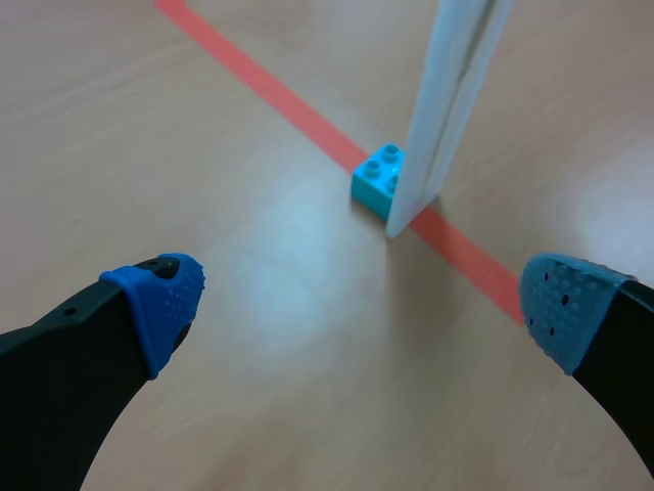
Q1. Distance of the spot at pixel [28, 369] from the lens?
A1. That's 62 mm.

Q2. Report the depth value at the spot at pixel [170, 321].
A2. 97 mm.

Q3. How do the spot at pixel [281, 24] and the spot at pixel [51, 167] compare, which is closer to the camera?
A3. It looks like the spot at pixel [51, 167] is nearer.

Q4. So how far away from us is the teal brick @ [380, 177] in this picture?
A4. The camera is 205 mm from the teal brick @ [380, 177].

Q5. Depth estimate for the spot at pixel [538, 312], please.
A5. Roughly 100 mm from the viewpoint.

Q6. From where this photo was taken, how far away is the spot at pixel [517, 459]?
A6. That's 166 mm.

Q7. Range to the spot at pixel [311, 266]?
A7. Its depth is about 201 mm.

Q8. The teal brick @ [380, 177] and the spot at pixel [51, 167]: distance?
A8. I get 181 mm.

